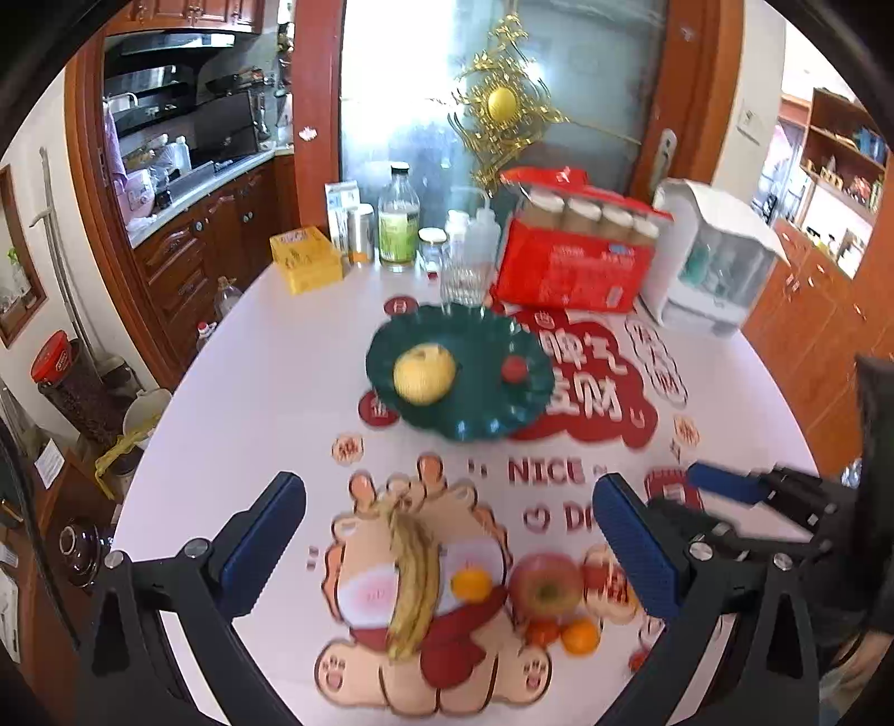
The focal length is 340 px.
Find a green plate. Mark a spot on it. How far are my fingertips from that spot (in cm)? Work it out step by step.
Where the fingertips would meet: pixel (444, 468), depth ≈ 13.1 cm
Green plate: pixel (482, 406), depth ≈ 41.4 cm
Forward = object depth − fingertip depth = 41.4 − 13.1 = 28.3 cm
Right of the fingertips ≈ 4.6 cm
Down from the fingertips ≈ -0.1 cm
Straight-line distance = √(forward² + right² + down²) = √(28.3² + 4.6² + (-0.1)²) = 28.7 cm
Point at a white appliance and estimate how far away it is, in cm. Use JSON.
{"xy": [718, 253], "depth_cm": 46.4}
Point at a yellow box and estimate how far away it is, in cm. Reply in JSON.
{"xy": [305, 258], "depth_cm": 55.0}
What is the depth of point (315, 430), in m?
0.376
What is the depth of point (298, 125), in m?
0.481
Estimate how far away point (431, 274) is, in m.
0.622
